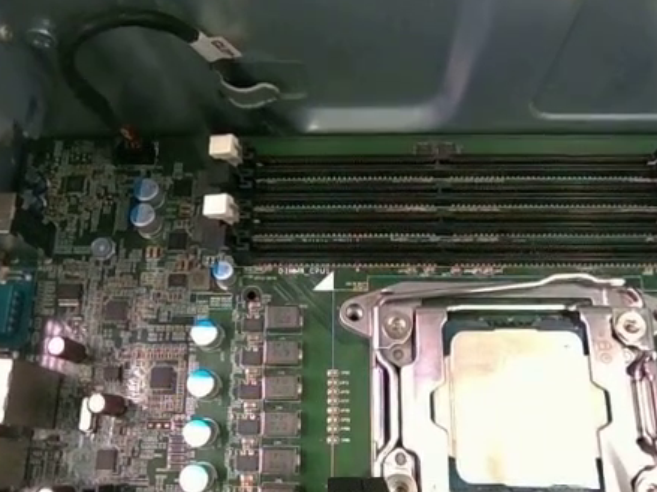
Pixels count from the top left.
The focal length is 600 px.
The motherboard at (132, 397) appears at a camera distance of 17.7 cm.
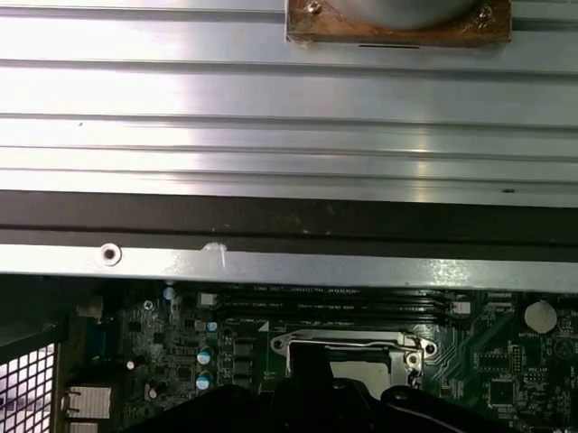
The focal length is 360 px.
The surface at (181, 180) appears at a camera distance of 25.7 cm.
